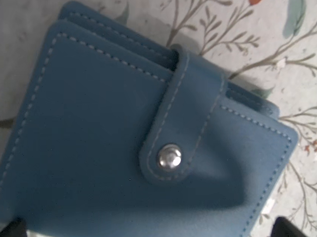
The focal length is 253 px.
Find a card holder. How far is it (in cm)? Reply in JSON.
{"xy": [99, 136], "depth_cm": 8.7}
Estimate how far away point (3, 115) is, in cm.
9.1
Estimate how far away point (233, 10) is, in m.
0.11
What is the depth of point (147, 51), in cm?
9.4
